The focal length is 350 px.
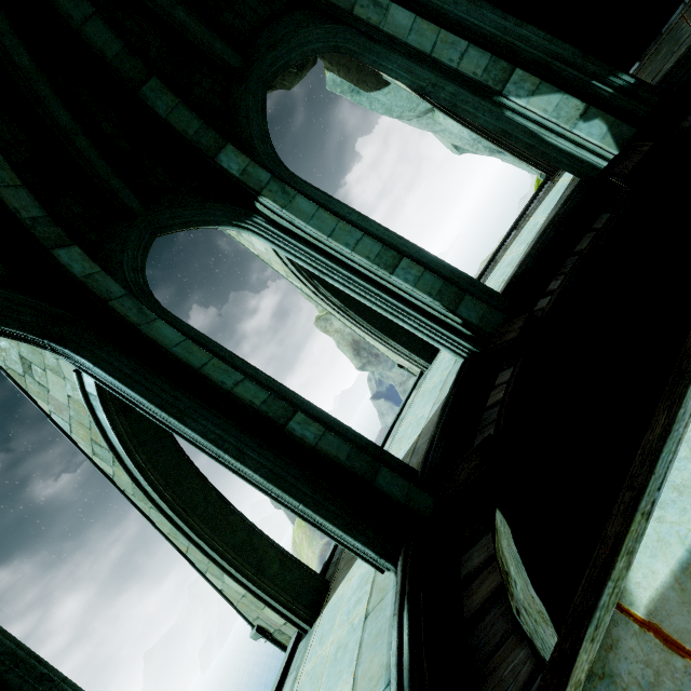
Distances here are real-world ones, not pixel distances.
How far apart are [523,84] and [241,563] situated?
8.53 meters

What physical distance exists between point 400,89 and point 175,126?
5.76 m

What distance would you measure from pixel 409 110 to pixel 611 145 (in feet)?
17.3

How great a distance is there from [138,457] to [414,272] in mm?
5122

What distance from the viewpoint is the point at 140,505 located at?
5.84 meters

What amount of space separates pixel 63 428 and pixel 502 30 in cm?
905

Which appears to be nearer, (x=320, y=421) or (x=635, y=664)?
(x=635, y=664)

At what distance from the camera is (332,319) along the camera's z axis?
2101 inches

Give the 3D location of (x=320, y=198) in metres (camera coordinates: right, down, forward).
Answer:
(-0.46, -2.65, 6.20)

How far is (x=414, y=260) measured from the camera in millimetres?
5941

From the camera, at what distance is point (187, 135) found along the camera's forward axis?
18.1 ft

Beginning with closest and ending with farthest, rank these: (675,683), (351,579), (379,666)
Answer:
(675,683) < (379,666) < (351,579)

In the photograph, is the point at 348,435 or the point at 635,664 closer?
the point at 635,664

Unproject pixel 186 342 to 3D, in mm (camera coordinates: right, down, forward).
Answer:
(-1990, -34, 4316)

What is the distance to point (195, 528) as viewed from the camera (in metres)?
5.50

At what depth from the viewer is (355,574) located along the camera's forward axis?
196 inches

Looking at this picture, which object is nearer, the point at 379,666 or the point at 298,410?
the point at 379,666

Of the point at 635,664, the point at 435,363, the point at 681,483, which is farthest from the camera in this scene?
the point at 435,363

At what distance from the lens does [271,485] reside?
3.81m

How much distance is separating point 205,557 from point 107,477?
2.10 metres

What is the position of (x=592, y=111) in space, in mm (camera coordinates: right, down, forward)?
(3542, -3356, 4961)

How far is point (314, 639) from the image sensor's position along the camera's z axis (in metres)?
5.03

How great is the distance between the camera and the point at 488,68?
16.9ft
